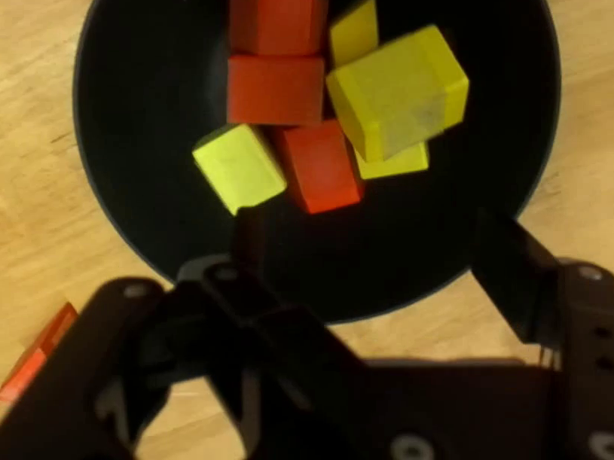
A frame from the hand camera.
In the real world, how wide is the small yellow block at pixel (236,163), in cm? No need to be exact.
3 centimeters

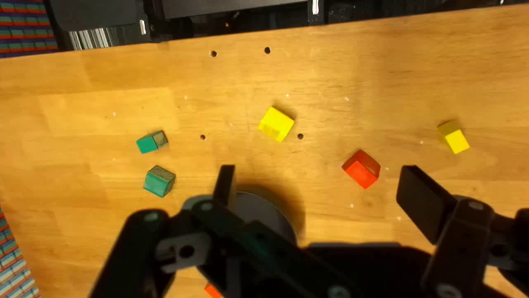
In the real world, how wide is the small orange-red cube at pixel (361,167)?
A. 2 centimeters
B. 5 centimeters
B

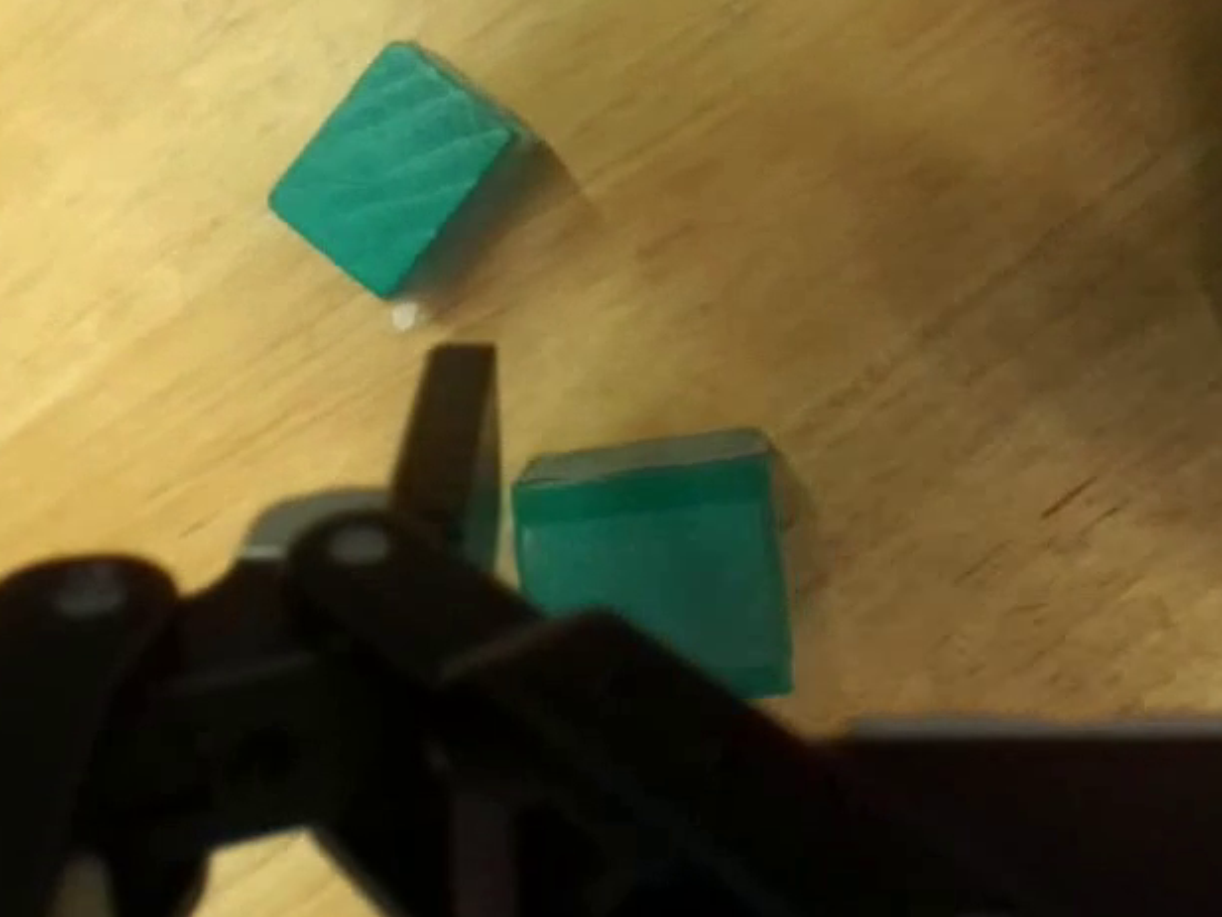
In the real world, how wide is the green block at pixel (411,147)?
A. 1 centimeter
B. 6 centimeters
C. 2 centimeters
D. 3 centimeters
D

